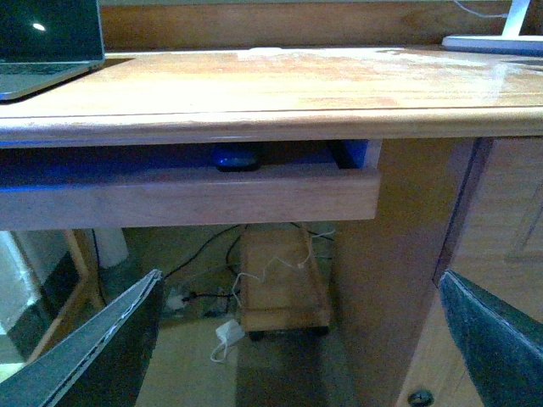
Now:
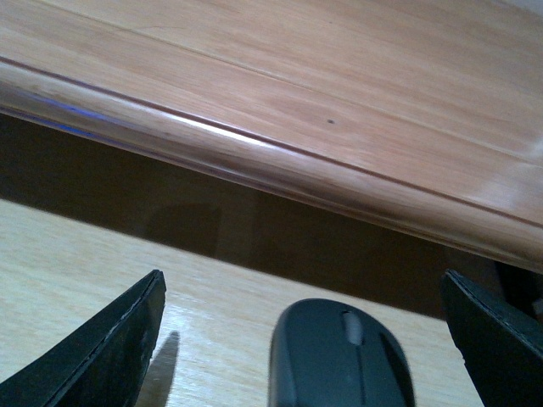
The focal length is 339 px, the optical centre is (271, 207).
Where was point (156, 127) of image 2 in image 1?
[115, 123]
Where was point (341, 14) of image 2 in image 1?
[217, 76]
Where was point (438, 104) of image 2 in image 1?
[264, 92]
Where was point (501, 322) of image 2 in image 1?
on the gripper
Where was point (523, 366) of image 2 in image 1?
on the gripper
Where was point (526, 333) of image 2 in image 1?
on the gripper
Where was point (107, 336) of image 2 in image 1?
on the gripper
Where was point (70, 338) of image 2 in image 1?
on the gripper
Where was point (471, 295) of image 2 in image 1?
on the gripper
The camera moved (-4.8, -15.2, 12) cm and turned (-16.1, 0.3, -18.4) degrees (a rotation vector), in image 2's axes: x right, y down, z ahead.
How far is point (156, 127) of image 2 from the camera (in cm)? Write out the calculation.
Same point in image 1: (115, 123)
Lens distortion: small
With the camera's turn undone = (115, 123) rotated by (16.1, -0.3, 18.4) degrees = (146, -43)
Disparity in y = -43 - 127 = -170 px
Pixels from centre = -43 - 207 = -250 px
Depth = (focal length * move down - pixels from centre * move ahead) / disparity = (339 * (-15.2) - (-250) * 12) / (-170) = (-5152.8 - (-3000)) / (-170) = -2152.8 / (-170) = 12.7 cm
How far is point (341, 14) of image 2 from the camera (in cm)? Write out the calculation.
Same point in image 1: (217, 76)
Lens distortion: small
With the camera's turn undone = (217, 76) rotated by (16.1, -0.3, 18.4) degrees = (275, -63)
Disparity in y = -63 - 14 = -77 px
Pixels from centre = -63 - 207 = -270 px
Depth = (focal length * move down - pixels from centre * move ahead) / disparity = (339 * (-15.2) - (-270) * 12) / (-77) = (-5152.8 - (-3240)) / (-77) = -1912.8 / (-77) = 24.8 cm
